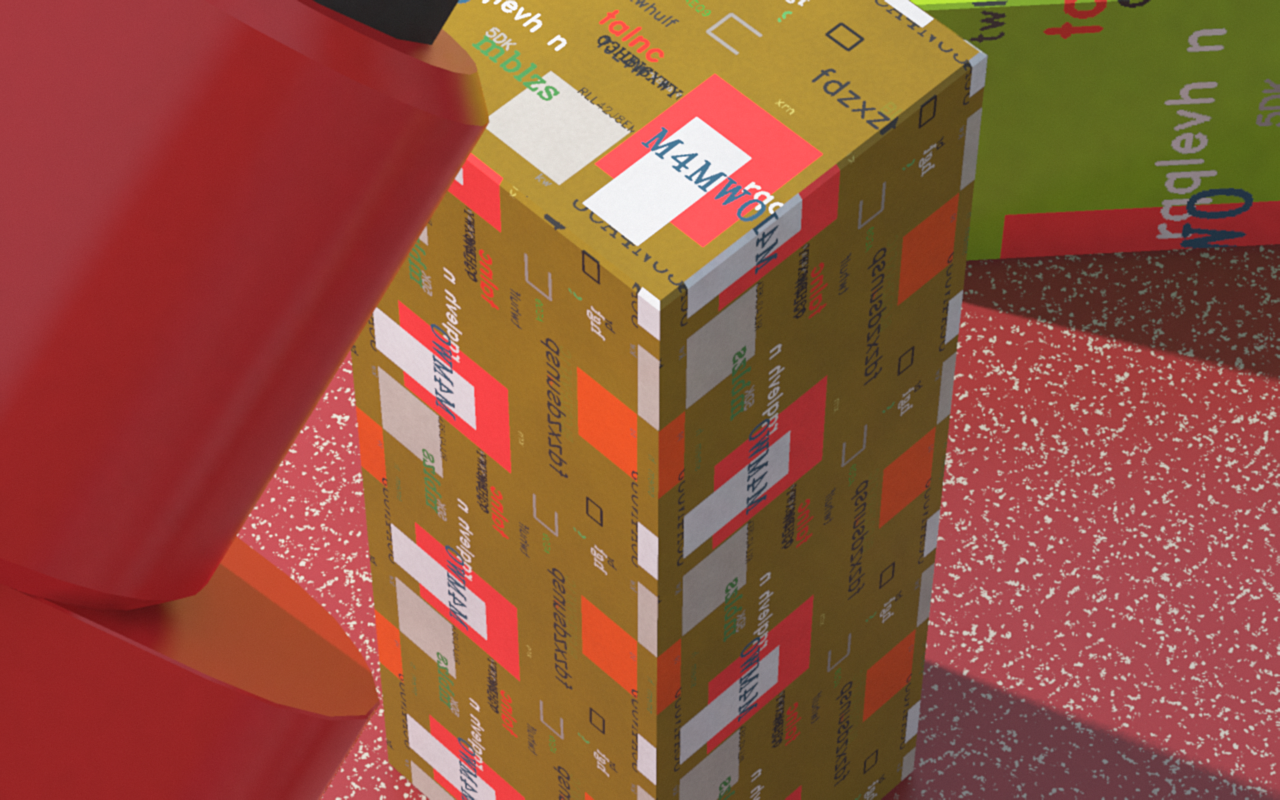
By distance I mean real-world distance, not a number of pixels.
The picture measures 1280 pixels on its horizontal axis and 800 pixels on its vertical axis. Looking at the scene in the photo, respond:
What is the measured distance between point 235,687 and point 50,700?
15 millimetres

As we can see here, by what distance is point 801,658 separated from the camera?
655 millimetres

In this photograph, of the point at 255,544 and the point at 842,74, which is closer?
the point at 842,74

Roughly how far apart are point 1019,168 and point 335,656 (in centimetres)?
44.4

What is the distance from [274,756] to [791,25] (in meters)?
0.26

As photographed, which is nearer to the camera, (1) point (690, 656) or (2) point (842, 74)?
(2) point (842, 74)

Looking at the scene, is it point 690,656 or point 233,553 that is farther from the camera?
point 690,656

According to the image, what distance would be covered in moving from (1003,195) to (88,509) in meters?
0.49

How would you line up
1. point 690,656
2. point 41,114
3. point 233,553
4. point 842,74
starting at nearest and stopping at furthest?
point 41,114, point 233,553, point 842,74, point 690,656

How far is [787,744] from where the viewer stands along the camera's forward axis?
0.67 m

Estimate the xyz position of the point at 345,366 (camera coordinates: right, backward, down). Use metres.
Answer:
(-0.058, -0.782, -0.007)

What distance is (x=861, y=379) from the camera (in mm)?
607

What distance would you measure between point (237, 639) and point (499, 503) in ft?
0.94

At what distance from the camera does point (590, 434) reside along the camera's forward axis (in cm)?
58.3

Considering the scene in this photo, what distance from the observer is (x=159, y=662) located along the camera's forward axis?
0.32 metres

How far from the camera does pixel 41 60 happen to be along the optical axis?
298 mm

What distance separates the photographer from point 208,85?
30.0 cm

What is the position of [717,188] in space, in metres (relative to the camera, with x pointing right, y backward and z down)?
(0.011, -0.556, -0.029)

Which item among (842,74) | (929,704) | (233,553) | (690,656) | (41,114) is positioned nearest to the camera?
(41,114)

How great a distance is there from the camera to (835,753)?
27.22 inches

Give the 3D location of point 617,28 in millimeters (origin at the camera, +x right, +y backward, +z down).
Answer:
(-3, -575, -53)

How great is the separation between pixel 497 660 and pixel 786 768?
5.5 cm

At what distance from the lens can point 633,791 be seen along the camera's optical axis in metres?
0.65
